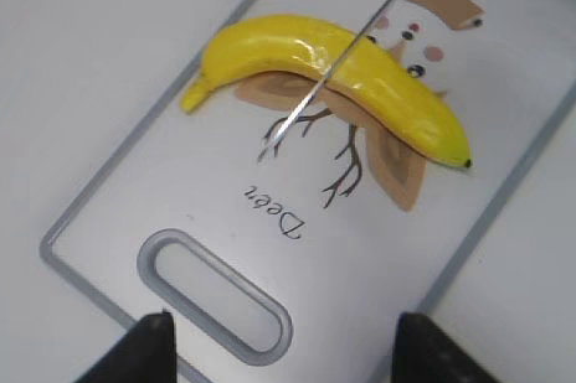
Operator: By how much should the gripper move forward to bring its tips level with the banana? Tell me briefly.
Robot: The banana: 28.8 centimeters.
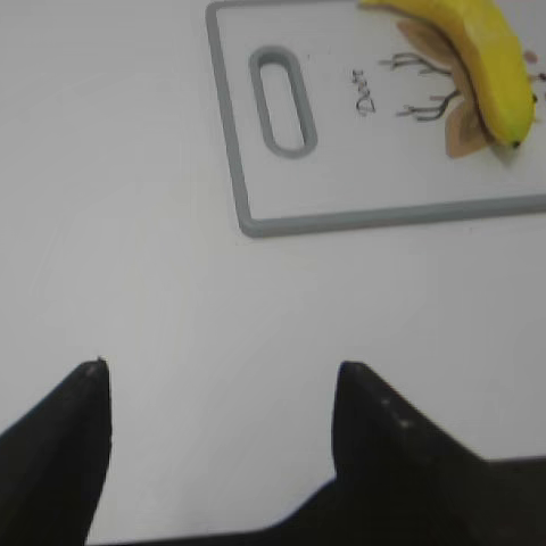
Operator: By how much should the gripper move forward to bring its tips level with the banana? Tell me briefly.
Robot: The banana: 36.4 centimeters.
